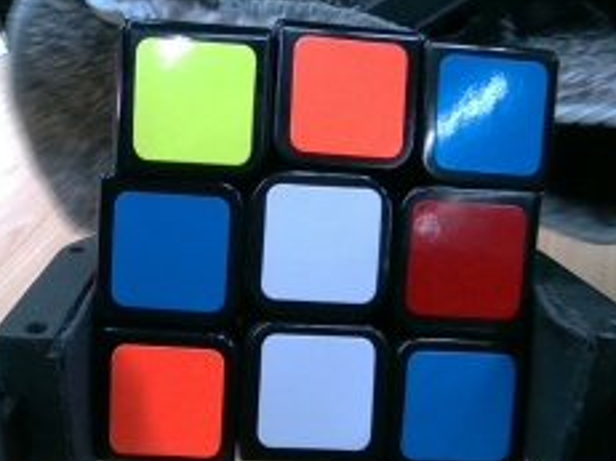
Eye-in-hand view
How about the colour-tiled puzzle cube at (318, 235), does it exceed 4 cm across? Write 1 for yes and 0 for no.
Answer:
1
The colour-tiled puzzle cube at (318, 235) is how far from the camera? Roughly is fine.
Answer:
8 cm
